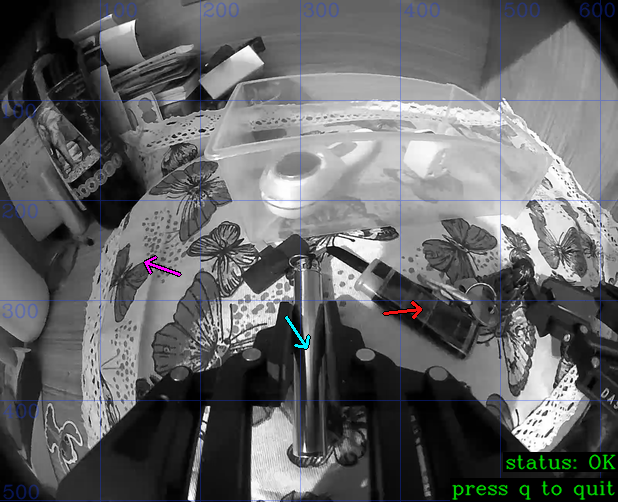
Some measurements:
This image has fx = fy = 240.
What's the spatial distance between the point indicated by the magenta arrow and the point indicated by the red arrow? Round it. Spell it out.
Nineteen centimetres.
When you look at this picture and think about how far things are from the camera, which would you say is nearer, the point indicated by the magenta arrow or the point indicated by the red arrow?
The point indicated by the red arrow.
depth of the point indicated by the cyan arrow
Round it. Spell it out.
Ten centimetres.
